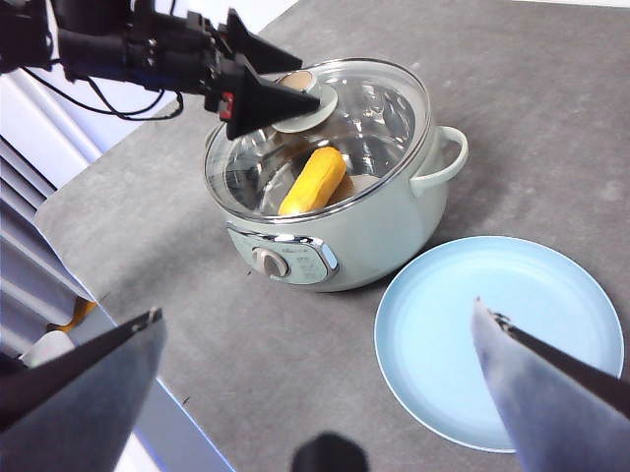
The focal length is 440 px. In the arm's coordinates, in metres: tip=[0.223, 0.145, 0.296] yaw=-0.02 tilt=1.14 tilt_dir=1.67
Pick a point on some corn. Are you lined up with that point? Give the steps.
Corn: at (311, 182)
Where the gripper would land if it went straight down: below the picture
Gap right in the picture: about -0.061 m
Gap up in the picture: about 0.303 m
Picture right, in the arm's axes = (cos(yaw), sin(yaw)) = (cos(-0.02), sin(-0.02)) = (1.000, -0.020)
Picture up, in the arm's axes = (-sin(yaw), cos(yaw)) = (0.020, 1.000)
Move = gap right * picture right + gap up * picture up = -0.061 * (1.000, -0.020) + 0.303 * (0.020, 1.000) = (-0.055, 0.304) m
New position = tip + move = (0.223, 0.145) + (-0.055, 0.304) = (0.168, 0.449) m
Distance to move = sqrt((-0.055)^2 + 0.304^2) = 0.309 m
Lined up (within 0.02 m)? 0.309 >= 0.02, so no
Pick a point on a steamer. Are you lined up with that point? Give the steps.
Steamer: at (340, 211)
Where the gripper would land if it went straight down: below the picture
Gap right in the picture: about -0.022 m
Gap up in the picture: about 0.203 m
Picture right, in the arm's axes = (cos(yaw), sin(yaw)) = (cos(-0.02), sin(-0.02)) = (1.000, -0.020)
Picture up, in the arm's axes = (-sin(yaw), cos(yaw)) = (0.020, 1.000)
Move = gap right * picture right + gap up * picture up = -0.022 * (1.000, -0.020) + 0.203 * (0.020, 1.000) = (-0.018, 0.203) m
New position = tip + move = (0.223, 0.145) + (-0.018, 0.203) = (0.205, 0.348) m
Distance to move = sqrt((-0.018)^2 + 0.203^2) = 0.204 m
Lined up (within 0.02 m)? 0.204 >= 0.02, so no
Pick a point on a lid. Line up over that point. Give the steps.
Lid: at (326, 134)
Where the gripper would land if it went straight down: below the picture
Gap right in the picture: about -0.045 m
Gap up in the picture: about 0.395 m
Picture right, in the arm's axes = (cos(yaw), sin(yaw)) = (cos(-0.02), sin(-0.02)) = (1.000, -0.020)
Picture up, in the arm's axes = (-sin(yaw), cos(yaw)) = (0.020, 1.000)
Move = gap right * picture right + gap up * picture up = -0.045 * (1.000, -0.020) + 0.395 * (0.020, 1.000) = (-0.037, 0.396) m
New position = tip + move = (0.223, 0.145) + (-0.037, 0.396) = (0.186, 0.541) m
Distance to move = sqrt((-0.037)^2 + 0.396^2) = 0.398 m
Lined up before the move (within 0.02 m)? 0.398 >= 0.02, so no
